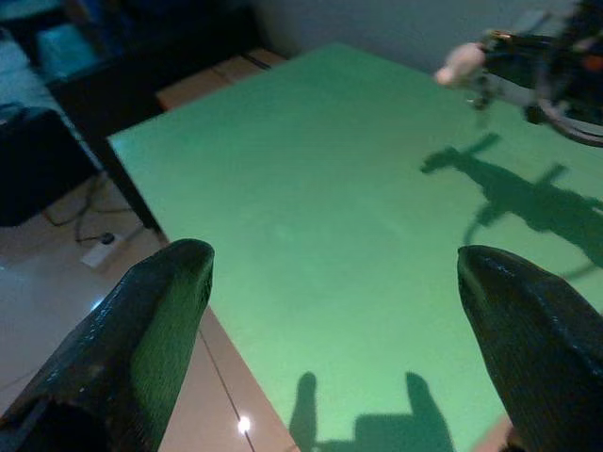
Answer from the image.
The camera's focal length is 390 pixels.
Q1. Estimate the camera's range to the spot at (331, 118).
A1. Roughly 0.547 metres.

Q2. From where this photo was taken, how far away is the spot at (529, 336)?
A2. Roughly 0.071 metres.

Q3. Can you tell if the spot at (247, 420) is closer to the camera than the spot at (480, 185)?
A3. No.

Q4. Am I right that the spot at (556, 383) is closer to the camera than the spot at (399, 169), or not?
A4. Yes.

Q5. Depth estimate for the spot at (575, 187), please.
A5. Roughly 0.390 metres.

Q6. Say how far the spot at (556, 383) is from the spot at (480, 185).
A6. Roughly 0.384 metres.

